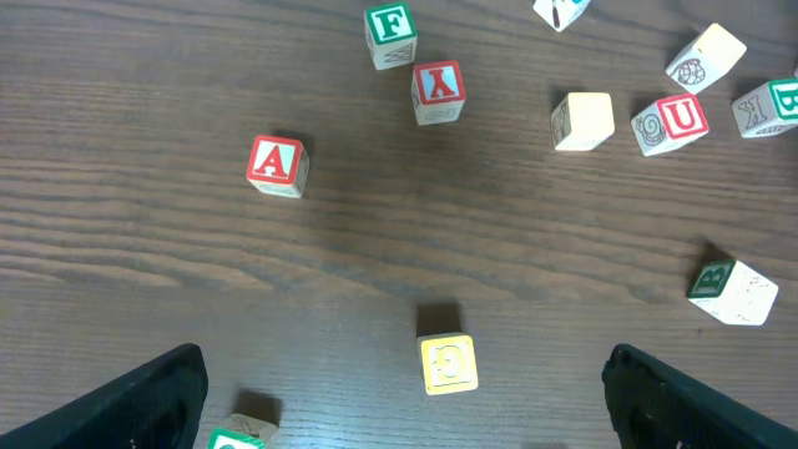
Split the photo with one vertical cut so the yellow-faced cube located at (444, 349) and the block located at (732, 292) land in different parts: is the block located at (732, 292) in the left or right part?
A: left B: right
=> B
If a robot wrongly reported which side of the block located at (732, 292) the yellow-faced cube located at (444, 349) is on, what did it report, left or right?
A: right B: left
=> A
